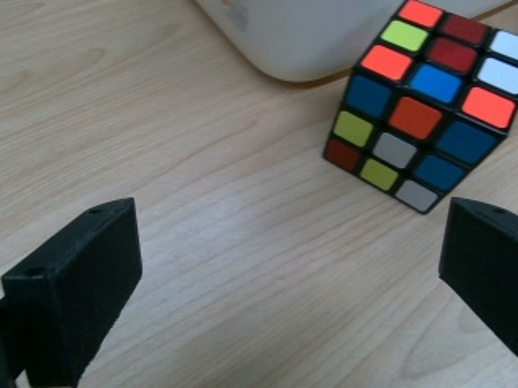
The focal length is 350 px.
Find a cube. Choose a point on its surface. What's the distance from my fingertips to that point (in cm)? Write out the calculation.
Where the fingertips would meet: at (287, 214), depth ≈ 11.2 cm
Cube: at (442, 70), depth ≈ 12.6 cm
Ahead = object depth - fingertip depth = 12.6 - 11.2 = 1.4 cm
Right of the fingertips ≈ 5.8 cm
Down from the fingertips ≈ -5.1 cm
Distance = √(ahead² + right² + down²) = √(1.4² + 5.8² + (-5.1)²) = 7.8 cm
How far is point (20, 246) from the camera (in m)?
0.14
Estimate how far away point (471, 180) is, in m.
0.17
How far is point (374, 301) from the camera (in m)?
0.14
